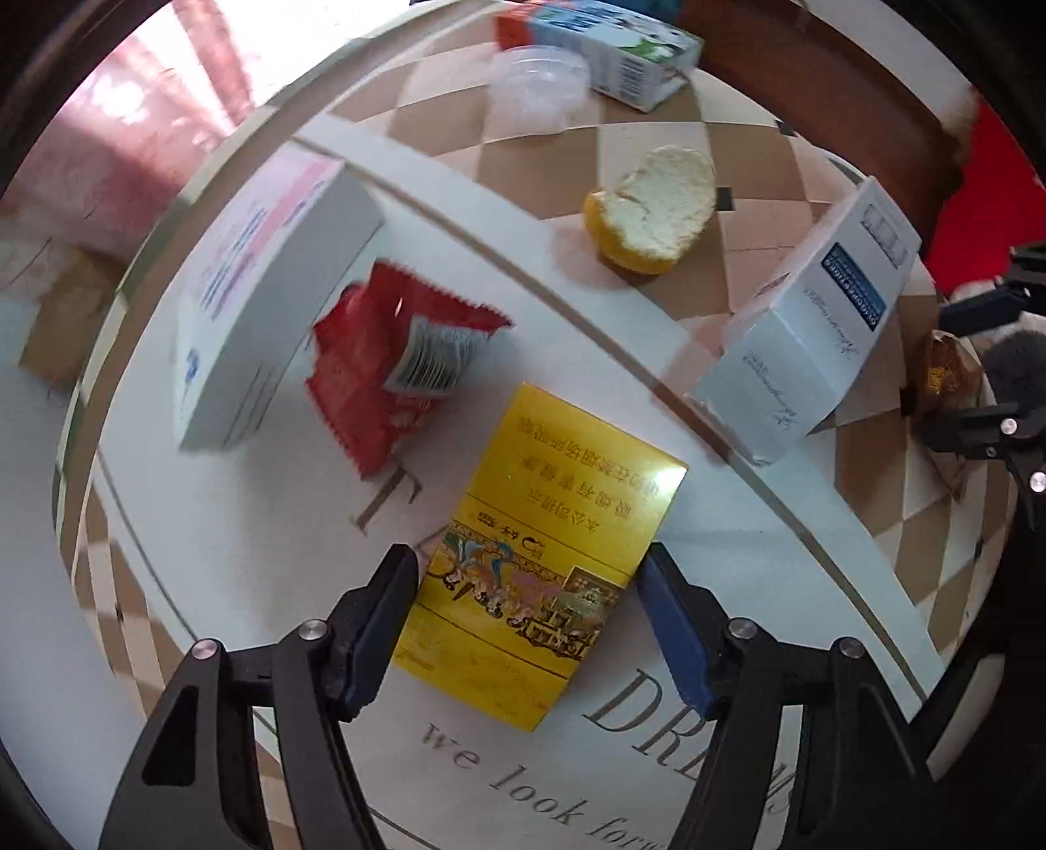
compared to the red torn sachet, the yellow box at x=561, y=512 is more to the right in this shot.
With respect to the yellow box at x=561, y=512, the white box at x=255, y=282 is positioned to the left in the frame.
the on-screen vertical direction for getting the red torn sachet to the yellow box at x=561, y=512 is down
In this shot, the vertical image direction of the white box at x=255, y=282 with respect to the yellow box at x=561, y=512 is up.
